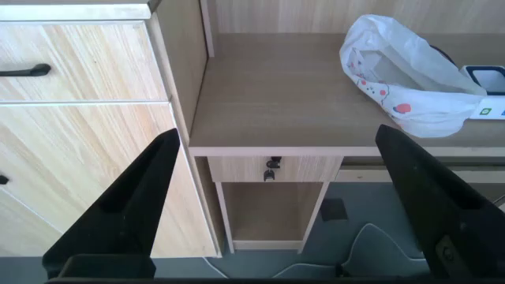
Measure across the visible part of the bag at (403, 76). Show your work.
Real size ≈ 31.7 cm
Edge pixels: (348, 31), (461, 124)
Apparent size = √((461 - 348)² + (124 - 31)²) = 146 px
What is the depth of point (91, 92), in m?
0.388
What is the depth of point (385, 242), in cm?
104.2
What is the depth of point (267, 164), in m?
0.525
